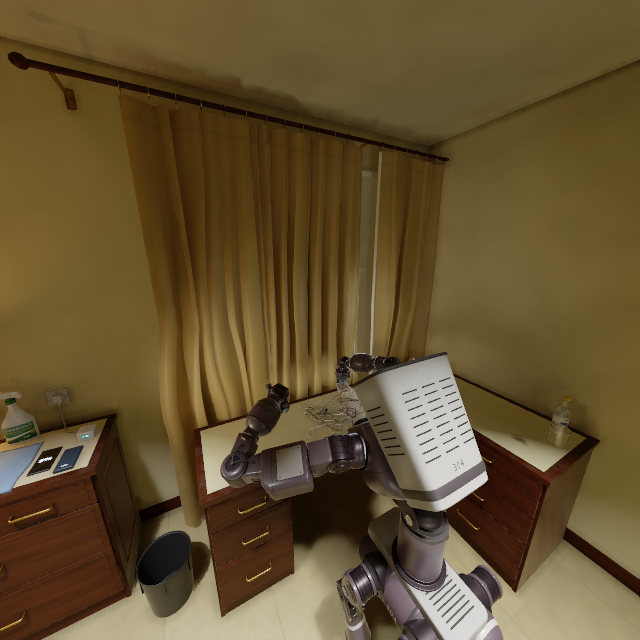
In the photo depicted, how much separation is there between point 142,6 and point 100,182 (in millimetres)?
703

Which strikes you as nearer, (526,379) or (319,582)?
(319,582)

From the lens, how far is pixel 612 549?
1.413m

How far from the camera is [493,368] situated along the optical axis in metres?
1.857

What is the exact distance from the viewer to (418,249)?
203.1cm

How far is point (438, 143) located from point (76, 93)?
222.0 centimetres

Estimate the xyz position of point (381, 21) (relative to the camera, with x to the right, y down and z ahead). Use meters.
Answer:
(0.225, -1.092, 0.939)

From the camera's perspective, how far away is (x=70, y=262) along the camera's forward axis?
1.249 m

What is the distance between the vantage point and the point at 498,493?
1.352 meters

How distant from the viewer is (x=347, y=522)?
170.0 centimetres

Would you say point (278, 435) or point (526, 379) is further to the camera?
point (526, 379)

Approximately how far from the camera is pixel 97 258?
1.292 metres

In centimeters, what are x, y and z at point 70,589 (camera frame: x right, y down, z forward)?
(-114.3, 123.5, 117.5)

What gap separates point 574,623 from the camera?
124.1 centimetres

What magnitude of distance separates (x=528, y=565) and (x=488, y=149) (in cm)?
244.0

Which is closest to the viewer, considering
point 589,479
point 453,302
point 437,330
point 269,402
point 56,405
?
point 269,402

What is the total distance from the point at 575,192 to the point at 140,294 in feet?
7.899

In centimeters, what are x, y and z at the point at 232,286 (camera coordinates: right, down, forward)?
(-47.8, -18.3, 140.0)

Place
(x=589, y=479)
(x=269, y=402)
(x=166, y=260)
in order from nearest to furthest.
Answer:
(x=269, y=402), (x=166, y=260), (x=589, y=479)

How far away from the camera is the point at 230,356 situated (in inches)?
58.67

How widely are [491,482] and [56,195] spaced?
2567 mm

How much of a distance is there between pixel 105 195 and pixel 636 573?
3.324 m

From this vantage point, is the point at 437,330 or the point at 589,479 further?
the point at 437,330
